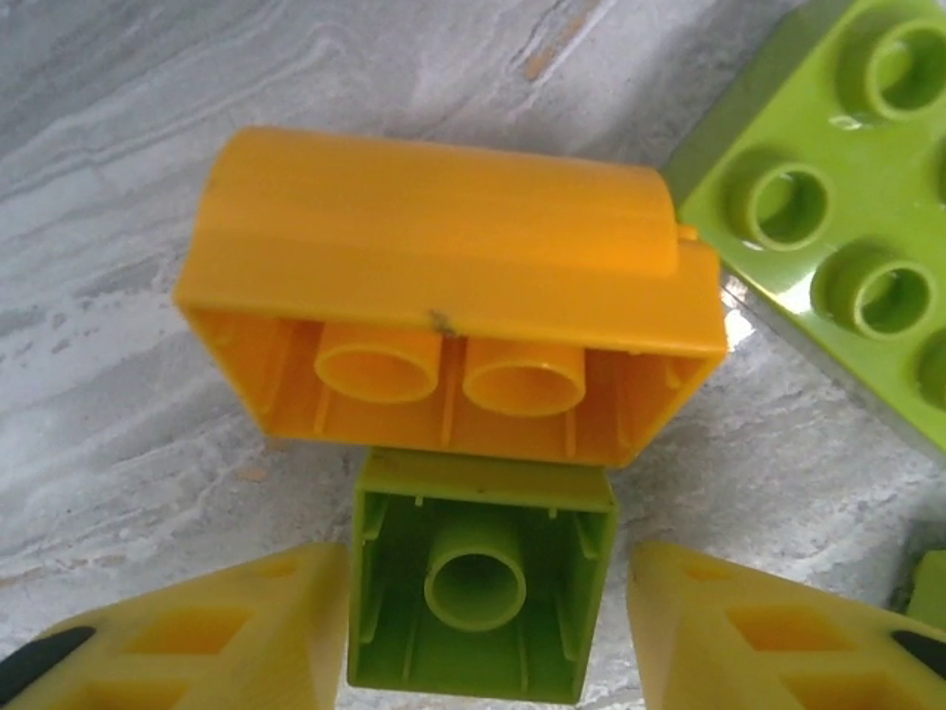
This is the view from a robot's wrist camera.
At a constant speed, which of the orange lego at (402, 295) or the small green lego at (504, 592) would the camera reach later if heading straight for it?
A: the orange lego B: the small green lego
B: the small green lego
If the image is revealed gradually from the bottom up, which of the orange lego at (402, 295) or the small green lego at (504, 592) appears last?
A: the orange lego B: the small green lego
A: the orange lego
